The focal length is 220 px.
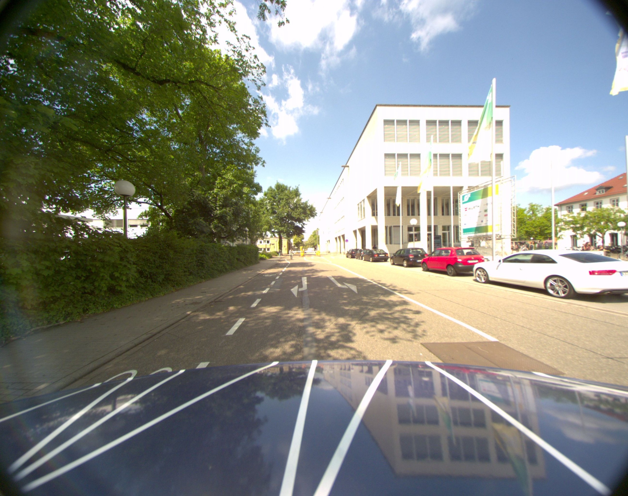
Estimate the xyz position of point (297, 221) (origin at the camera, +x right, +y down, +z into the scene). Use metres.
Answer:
(-4.39, -7.15, 55.62)

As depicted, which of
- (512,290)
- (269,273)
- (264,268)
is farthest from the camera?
(264,268)

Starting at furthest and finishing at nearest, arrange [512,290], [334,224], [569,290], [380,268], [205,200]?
[334,224] > [380,268] > [205,200] > [512,290] > [569,290]

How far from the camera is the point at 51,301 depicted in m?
4.55

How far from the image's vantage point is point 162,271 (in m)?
7.91

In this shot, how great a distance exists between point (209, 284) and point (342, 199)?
4515 cm

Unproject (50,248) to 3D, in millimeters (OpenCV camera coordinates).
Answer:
(-5500, -47, 4573)

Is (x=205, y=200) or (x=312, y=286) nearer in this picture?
(x=312, y=286)

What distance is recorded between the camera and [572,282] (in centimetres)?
607

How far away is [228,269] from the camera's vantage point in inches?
566

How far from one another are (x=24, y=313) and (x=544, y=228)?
345ft

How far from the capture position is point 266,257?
3542 cm

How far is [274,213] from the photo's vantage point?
54877 millimetres

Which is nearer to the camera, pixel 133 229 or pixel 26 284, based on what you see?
pixel 26 284

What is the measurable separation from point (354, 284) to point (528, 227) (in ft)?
306

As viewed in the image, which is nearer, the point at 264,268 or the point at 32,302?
the point at 32,302

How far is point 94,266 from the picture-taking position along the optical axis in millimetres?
5326

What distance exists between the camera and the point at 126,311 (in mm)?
6220

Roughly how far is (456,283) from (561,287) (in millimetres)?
3961

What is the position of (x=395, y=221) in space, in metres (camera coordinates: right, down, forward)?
(11.92, -4.25, 32.67)

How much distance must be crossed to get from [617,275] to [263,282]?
12.0 m

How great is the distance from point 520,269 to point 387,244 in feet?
83.8

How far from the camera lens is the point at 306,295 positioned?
8.03 metres
